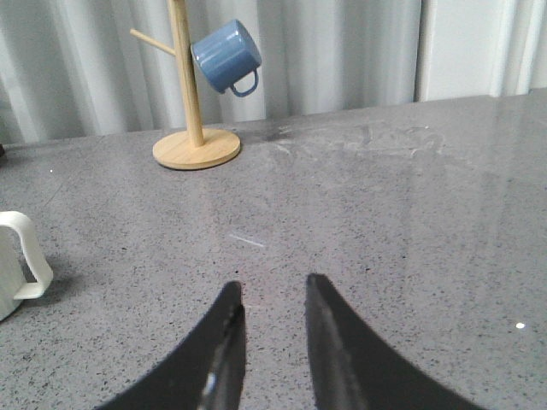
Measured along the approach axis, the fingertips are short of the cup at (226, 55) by 0.437 m.
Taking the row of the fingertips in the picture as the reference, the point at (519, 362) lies below it.
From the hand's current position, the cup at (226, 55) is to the left.
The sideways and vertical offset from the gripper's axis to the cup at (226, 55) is 0.055 m left and 0.051 m up.
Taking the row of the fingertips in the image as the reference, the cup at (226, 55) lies above it.
